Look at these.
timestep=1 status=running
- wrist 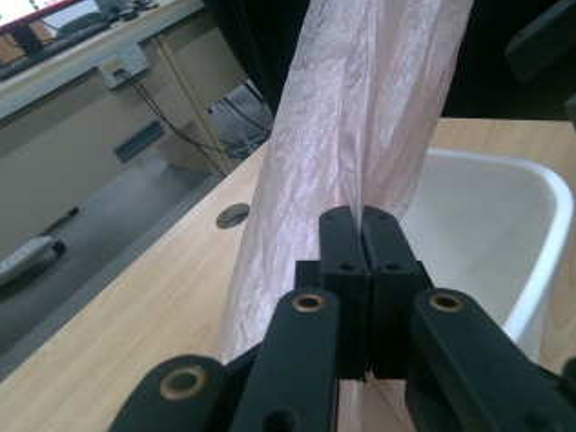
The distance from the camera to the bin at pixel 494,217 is 0.7 feet.
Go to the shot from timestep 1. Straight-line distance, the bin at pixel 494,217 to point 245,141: 6.1 feet.
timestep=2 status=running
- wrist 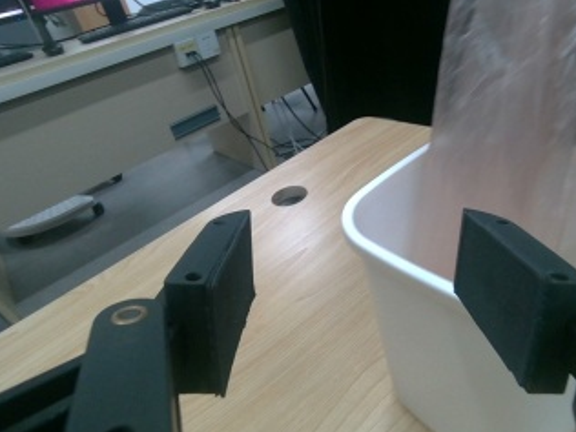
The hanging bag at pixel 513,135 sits 0.6 feet from the camera.
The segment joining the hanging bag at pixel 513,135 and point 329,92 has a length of 4.6 feet.
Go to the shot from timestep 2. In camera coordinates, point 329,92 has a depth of 4.9 feet.
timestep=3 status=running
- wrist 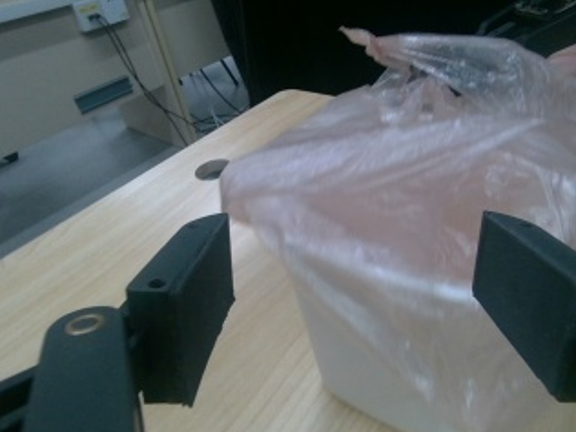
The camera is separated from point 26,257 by 1.5 feet.
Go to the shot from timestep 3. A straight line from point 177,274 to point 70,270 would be 1.3 feet long.
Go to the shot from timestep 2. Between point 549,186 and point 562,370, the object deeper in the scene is point 549,186.
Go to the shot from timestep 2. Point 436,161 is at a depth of 0.7 feet.
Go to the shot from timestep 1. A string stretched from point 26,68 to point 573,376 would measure 5.7 feet.
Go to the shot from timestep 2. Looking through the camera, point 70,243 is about 5.9 feet away.
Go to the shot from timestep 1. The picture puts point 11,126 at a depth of 4.2 feet.
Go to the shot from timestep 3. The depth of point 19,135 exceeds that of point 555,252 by 4.2 feet.
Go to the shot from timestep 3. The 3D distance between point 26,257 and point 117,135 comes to 5.9 feet.
